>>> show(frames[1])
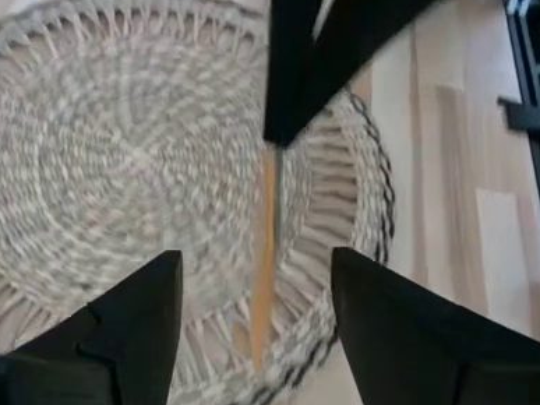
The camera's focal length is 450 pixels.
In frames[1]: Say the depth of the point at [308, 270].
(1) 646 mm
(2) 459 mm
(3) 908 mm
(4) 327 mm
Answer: (4) 327 mm
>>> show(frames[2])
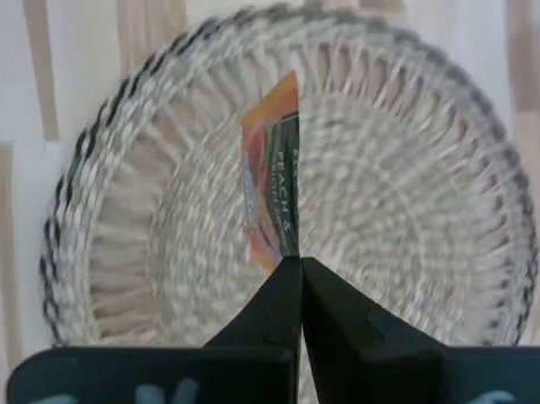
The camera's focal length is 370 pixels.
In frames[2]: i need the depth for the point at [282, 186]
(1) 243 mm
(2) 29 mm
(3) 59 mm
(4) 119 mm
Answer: (4) 119 mm
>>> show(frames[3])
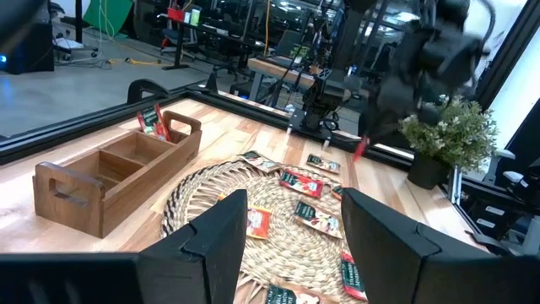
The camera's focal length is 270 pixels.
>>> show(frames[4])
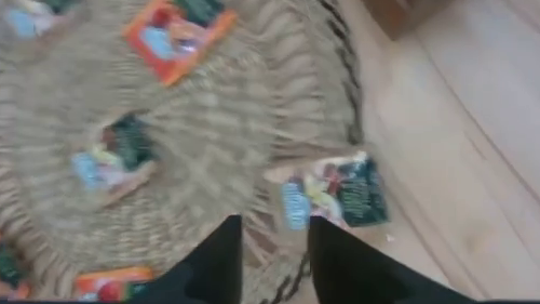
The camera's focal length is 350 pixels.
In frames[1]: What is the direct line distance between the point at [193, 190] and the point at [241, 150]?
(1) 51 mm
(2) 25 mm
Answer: (1) 51 mm
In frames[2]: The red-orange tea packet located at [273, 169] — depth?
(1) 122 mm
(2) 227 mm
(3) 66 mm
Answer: (1) 122 mm
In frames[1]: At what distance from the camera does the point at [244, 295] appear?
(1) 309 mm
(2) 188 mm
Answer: (1) 309 mm
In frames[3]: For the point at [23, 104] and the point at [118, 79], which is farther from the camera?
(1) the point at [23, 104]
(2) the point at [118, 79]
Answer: (2) the point at [118, 79]
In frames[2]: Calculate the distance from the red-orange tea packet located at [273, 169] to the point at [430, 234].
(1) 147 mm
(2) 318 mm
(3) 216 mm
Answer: (3) 216 mm
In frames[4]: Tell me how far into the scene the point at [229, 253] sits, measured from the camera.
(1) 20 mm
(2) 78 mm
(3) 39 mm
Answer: (2) 78 mm
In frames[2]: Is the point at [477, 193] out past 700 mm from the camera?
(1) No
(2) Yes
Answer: (1) No
